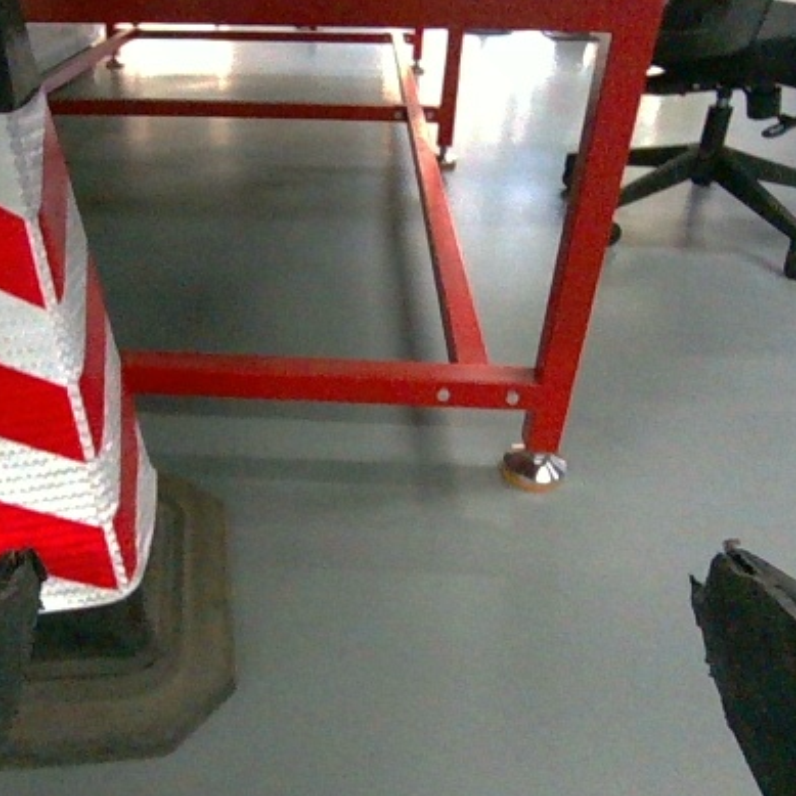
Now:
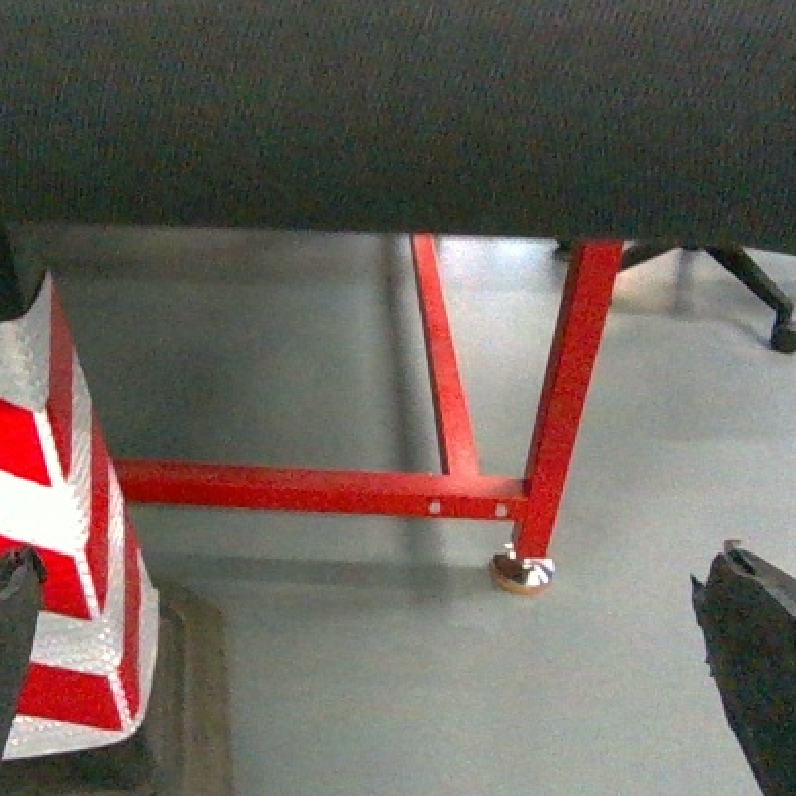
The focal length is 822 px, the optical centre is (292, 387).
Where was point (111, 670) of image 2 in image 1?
[105, 520]
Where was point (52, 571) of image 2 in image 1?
[44, 404]
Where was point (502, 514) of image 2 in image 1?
[513, 402]
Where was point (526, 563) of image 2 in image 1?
[537, 459]
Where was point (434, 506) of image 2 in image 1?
[443, 394]
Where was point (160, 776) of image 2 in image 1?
[158, 645]
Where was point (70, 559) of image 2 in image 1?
[63, 391]
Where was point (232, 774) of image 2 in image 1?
[232, 646]
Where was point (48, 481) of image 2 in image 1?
[40, 301]
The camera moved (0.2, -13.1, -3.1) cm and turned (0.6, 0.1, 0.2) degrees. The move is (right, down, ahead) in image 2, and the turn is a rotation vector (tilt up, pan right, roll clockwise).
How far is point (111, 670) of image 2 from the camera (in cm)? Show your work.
Match in image 1: (105, 520)
Lens distortion: small
Without the rotation = (105, 520) rotated by (-0.6, -0.1, -0.2) degrees = (104, 530)
Parallax in y = 530 - 670 = -140 px
Pixels from centre = 530 - 387 = 143 px
Depth = (focal length × move down - pixels from centre × move ahead) / parallax = (822 × (-13.1) - 143 × (-3.1)) / (-140) = (-10768.2 - (-443.3)) / (-140) = -10324.9 / (-140) = 73.7 cm
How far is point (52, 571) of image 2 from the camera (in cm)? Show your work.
Match in image 1: (44, 404)
Lens distortion: small
Without the rotation = (44, 404) rotated by (-0.6, -0.1, -0.2) degrees = (42, 413)
Parallax in y = 413 - 571 = -158 px
Pixels from centre = 413 - 387 = 26 px
Depth = (focal length × move down - pixels from centre × move ahead) / parallax = (822 × (-13.1) - 26 × (-3.1)) / (-158) = (-10768.2 - (-80.6)) / (-158) = -10687.6 / (-158) = 67.6 cm
